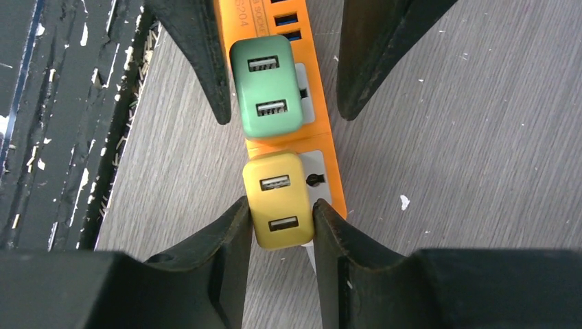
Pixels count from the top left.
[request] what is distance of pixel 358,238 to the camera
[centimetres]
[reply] around 9 centimetres
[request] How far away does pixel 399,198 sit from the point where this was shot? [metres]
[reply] around 0.20 metres
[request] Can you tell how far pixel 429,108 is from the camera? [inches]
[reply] around 8 inches
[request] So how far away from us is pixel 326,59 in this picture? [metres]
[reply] around 0.19 metres
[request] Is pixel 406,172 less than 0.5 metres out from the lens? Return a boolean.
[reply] true
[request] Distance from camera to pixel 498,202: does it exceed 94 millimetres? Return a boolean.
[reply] true
